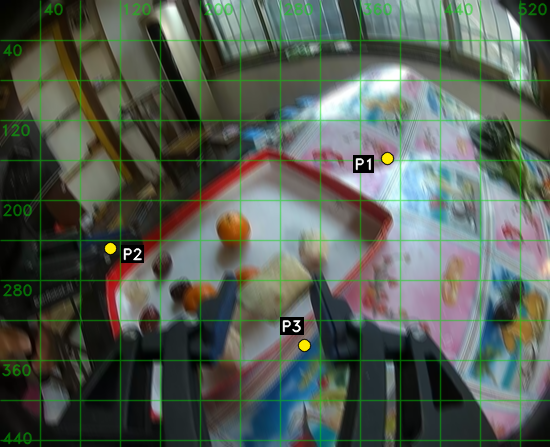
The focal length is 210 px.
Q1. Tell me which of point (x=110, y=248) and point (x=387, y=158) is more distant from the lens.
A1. point (x=387, y=158)

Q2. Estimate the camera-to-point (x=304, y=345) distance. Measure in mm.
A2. 153

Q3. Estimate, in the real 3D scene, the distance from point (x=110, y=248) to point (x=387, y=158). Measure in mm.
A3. 354

